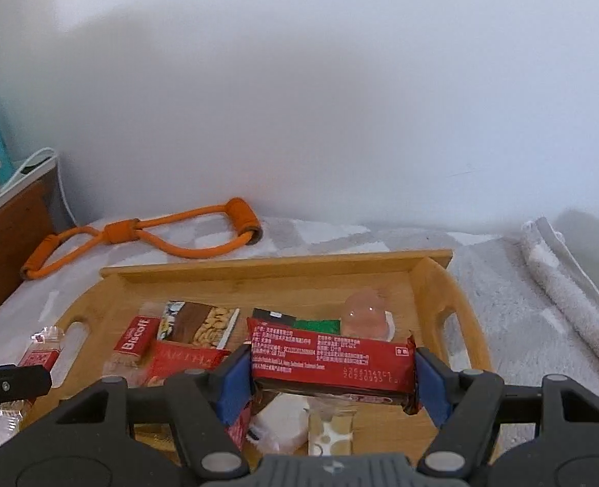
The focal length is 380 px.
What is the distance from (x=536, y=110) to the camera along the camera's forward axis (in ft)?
1.142

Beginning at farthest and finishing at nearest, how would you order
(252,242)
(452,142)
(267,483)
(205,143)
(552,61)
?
(205,143) > (252,242) > (452,142) > (552,61) > (267,483)

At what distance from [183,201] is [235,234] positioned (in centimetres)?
15.4

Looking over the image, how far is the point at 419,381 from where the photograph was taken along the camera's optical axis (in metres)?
0.122

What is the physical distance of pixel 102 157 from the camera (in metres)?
0.605

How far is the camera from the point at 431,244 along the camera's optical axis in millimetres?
426

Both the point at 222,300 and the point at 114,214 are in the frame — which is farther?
the point at 114,214

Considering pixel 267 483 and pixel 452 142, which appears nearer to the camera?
pixel 267 483

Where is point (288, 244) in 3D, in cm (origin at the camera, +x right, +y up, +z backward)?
(-1.3, -0.1, -46.3)

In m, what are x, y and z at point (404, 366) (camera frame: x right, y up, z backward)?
(0.038, -0.045, -0.133)

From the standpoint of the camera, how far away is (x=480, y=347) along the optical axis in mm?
230

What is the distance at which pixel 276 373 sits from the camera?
0.126 metres

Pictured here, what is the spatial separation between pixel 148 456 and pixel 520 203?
47.1 cm

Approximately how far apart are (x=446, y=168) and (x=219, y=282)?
28.8cm

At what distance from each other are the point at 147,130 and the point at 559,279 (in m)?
0.575

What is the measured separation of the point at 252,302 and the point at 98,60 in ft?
1.514

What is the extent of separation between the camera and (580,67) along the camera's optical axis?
0.982ft

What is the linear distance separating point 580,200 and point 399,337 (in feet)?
1.001

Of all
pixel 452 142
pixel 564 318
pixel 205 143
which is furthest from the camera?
pixel 205 143

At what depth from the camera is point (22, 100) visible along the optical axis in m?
0.590

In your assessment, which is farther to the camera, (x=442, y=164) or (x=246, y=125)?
(x=246, y=125)

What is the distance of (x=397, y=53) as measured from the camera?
1.226ft

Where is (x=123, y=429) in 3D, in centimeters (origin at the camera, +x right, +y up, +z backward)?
(-3.6, -3.6, -6.4)
